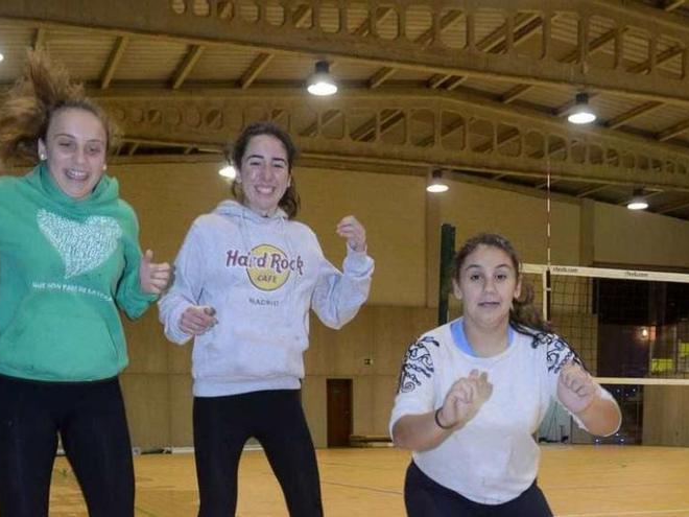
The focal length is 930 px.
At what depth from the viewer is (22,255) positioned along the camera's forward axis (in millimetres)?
3315

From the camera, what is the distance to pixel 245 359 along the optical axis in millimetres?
3731

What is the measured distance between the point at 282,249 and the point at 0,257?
1136 millimetres

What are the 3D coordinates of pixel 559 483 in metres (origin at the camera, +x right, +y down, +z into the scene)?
(3.18, 3.33, 13.80)

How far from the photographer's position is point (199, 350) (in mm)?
3810

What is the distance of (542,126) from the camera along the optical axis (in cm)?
2332

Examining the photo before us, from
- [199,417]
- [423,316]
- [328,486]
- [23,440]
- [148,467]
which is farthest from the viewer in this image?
[423,316]

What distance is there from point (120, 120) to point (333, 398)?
1113 cm

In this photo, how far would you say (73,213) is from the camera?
3.46 meters

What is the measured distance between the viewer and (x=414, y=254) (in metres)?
27.2

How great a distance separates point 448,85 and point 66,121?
65.4 feet

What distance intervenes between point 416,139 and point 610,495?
15.4m

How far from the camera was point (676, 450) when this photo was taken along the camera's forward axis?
24.0 metres

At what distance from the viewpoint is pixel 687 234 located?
31.0m

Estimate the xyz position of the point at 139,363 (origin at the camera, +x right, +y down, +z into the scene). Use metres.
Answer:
(-5.53, 2.84, 25.28)

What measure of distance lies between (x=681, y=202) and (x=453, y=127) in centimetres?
920

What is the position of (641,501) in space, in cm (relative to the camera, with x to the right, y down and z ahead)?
(358, 293, 1121)

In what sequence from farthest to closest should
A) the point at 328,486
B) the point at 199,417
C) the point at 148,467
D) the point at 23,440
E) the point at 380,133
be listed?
the point at 380,133
the point at 148,467
the point at 328,486
the point at 199,417
the point at 23,440

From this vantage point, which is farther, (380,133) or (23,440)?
(380,133)

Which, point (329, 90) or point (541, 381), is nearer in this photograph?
point (541, 381)

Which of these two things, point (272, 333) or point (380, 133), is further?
point (380, 133)

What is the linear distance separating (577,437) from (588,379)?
26661 millimetres

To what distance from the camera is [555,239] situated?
28839mm
